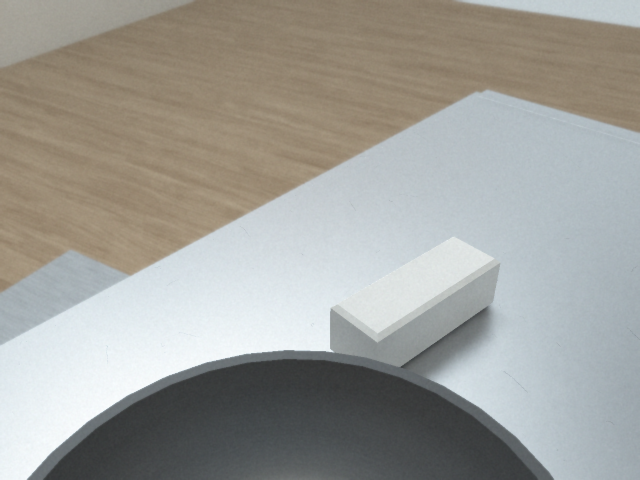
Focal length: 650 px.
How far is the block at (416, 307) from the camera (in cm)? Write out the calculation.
Actual size ≈ 2.4 cm
Edge pixels: (395, 270), (436, 341)
Apparent size = √((436 − 395)² + (341 − 270)²) = 82 px
Depth = focal length × actual size ÷ apparent size = 650 × 2.4 ÷ 82 = 19.0 cm
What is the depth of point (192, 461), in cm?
14.9
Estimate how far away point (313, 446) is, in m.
0.154
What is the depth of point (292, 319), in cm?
20.6
